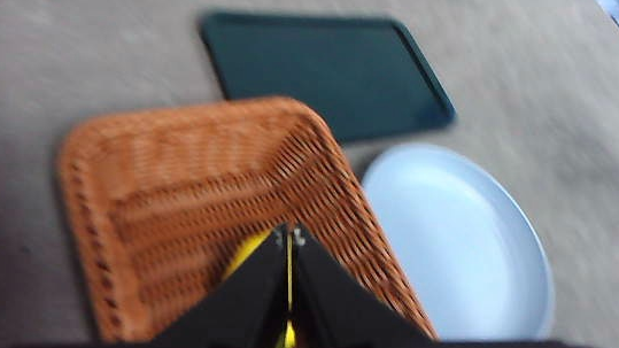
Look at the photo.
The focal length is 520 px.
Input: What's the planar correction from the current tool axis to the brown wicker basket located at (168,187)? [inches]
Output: left by 3.5 in, down by 3.8 in
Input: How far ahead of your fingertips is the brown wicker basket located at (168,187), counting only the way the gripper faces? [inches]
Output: about 9.0 in
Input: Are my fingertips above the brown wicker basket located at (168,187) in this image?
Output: no
